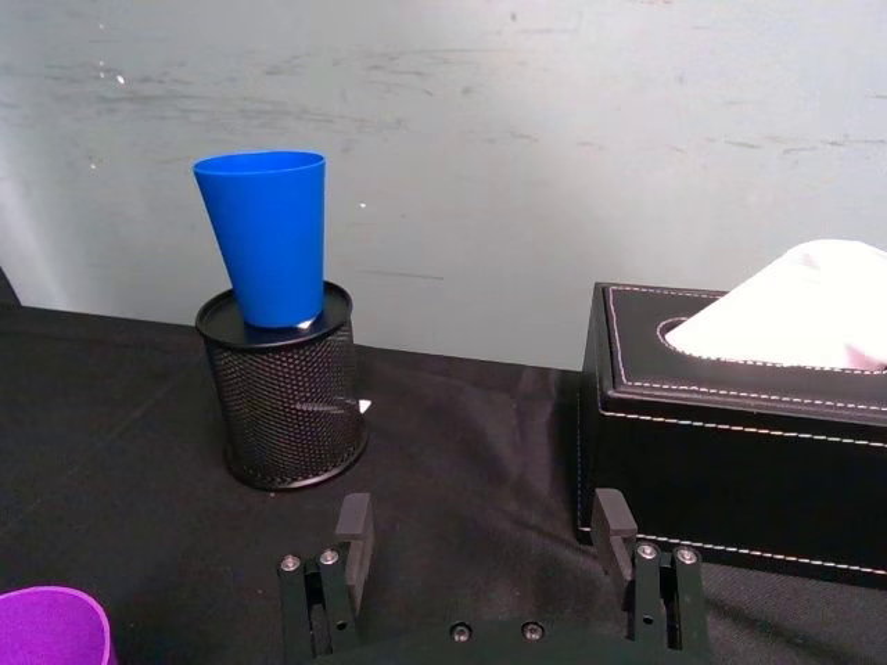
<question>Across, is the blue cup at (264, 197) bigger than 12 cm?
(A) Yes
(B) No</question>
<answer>(B)</answer>
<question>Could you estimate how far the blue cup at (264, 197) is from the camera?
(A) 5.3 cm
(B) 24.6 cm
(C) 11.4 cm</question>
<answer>(B)</answer>
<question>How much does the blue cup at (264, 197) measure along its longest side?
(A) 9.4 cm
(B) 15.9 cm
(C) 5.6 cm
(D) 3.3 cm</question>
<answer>(A)</answer>
